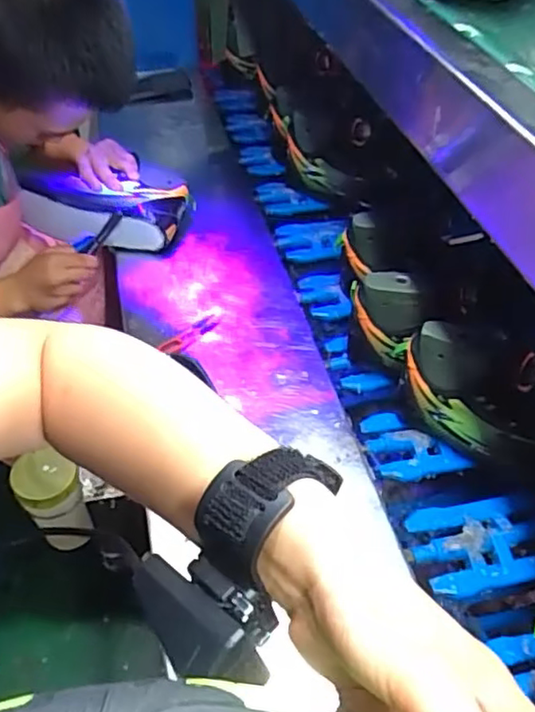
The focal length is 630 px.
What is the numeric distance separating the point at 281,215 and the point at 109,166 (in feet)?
1.054

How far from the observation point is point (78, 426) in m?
0.312

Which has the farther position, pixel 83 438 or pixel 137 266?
pixel 137 266

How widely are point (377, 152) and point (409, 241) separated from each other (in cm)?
26.1

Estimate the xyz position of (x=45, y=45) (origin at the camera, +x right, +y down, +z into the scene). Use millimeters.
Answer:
(-223, -312, 648)

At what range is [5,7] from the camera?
0.629 meters

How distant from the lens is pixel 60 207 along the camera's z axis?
3.008 feet

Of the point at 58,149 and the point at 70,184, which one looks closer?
the point at 70,184

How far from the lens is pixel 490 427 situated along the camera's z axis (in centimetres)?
70.0

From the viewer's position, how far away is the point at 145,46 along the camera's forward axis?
1.464 m

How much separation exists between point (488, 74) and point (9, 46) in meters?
0.482

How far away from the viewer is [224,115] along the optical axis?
1389mm

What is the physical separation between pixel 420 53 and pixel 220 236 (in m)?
0.543

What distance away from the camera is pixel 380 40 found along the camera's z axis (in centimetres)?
59.0

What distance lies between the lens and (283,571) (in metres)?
0.240

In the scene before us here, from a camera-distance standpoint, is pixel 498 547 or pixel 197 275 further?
pixel 197 275

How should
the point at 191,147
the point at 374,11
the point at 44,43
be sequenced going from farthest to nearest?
the point at 191,147, the point at 44,43, the point at 374,11

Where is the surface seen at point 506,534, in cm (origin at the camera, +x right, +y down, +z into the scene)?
(25.3, 18.9, 66.9)

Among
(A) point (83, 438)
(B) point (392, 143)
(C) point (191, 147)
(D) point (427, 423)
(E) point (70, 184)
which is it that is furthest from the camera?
(C) point (191, 147)

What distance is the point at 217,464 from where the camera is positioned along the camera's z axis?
262 millimetres

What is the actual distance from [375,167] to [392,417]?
49.1 centimetres

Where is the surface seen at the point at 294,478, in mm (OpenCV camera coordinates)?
(11, 49, 249)

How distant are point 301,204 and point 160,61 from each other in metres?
0.626
